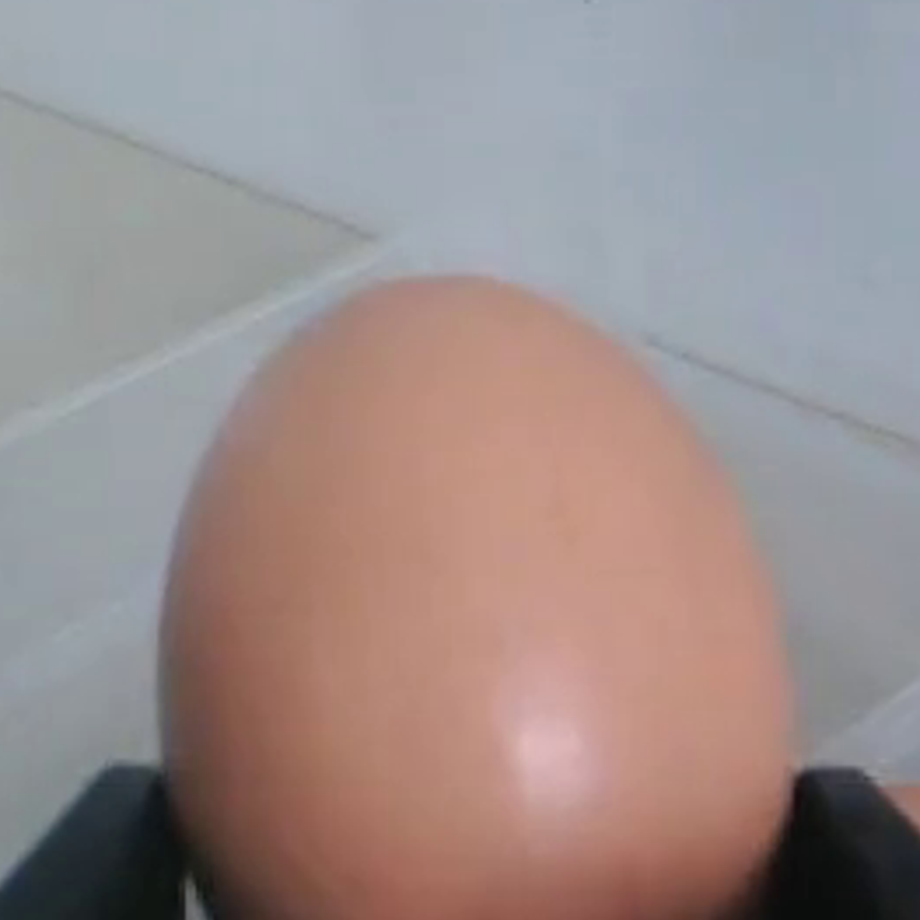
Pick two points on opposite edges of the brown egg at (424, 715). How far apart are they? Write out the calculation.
Real size ≈ 4.1 cm
Edges: (166, 715), (792, 715)
Size in pixels = 792 - 166 = 626 px
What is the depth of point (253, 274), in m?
0.658
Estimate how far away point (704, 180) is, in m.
0.484
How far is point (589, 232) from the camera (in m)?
0.544
